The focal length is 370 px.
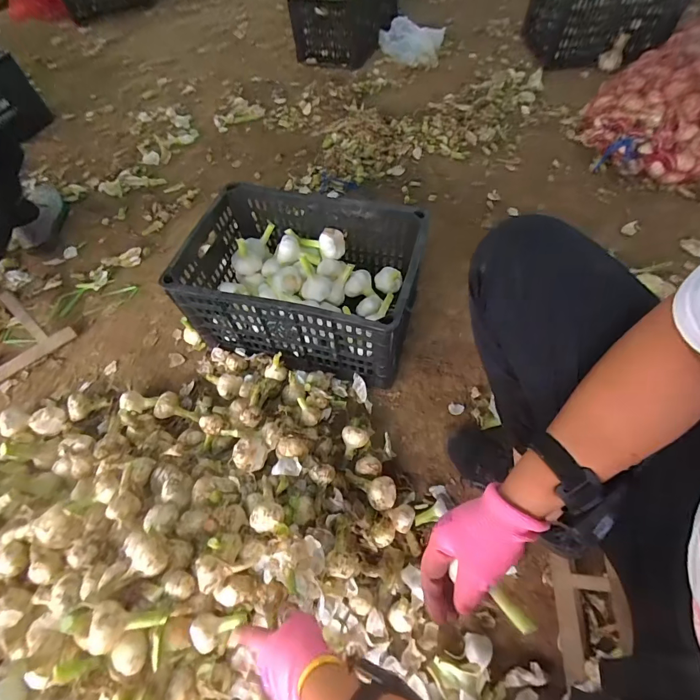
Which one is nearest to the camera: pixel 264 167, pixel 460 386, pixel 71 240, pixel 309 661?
pixel 309 661

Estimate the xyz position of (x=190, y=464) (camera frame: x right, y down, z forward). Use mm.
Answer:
(-289, 209, 681)

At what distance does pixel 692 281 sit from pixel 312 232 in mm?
701

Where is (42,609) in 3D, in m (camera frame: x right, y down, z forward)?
(-0.428, 0.361, 0.520)

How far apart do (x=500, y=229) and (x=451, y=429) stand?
1.351 feet

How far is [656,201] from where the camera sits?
3.339ft

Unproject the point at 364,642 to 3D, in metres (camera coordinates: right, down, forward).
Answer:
(0.021, 0.430, 0.551)

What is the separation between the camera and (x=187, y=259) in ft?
2.39

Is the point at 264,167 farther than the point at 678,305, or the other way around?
the point at 264,167

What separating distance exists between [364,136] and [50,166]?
1.11 m

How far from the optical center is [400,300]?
0.62m

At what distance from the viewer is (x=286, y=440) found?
0.65 m

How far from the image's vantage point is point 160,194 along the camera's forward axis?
47.86 inches

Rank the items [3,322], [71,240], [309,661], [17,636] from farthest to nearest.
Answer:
1. [71,240]
2. [3,322]
3. [17,636]
4. [309,661]

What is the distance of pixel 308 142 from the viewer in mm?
1343

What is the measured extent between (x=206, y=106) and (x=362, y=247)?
1144mm

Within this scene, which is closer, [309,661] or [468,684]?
[309,661]

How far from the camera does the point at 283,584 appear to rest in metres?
0.52

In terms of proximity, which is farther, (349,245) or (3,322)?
(3,322)

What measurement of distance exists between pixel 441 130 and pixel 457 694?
4.699ft

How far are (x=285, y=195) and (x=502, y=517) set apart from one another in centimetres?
71.4

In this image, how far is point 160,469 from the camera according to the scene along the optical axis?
25.04 inches

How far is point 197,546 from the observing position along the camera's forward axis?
1.808 ft
